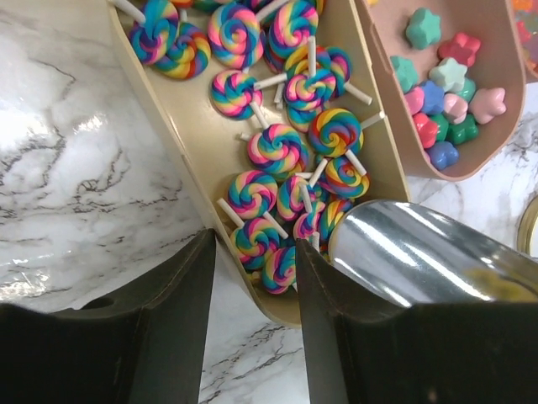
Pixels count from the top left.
remaining fingertip advance to the beige tray located at x=200, y=142, in m? Digits only. Answer: 0.050
How far sideways must you move the gripper to be aligned with the metal scoop located at x=414, y=256, in m? Answer: 0.076 right
The beige tray located at x=200, y=142 sits on which side of the fingers, left or right? Answer: left
